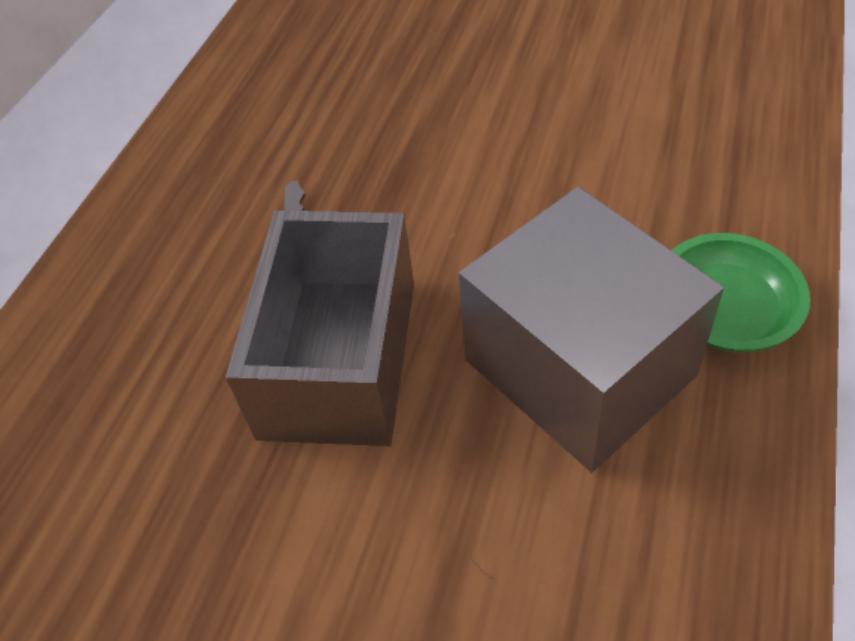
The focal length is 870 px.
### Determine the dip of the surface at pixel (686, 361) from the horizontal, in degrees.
90

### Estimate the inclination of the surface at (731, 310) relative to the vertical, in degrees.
90

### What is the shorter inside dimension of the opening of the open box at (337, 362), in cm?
3.8

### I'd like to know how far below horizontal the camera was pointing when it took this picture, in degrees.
53

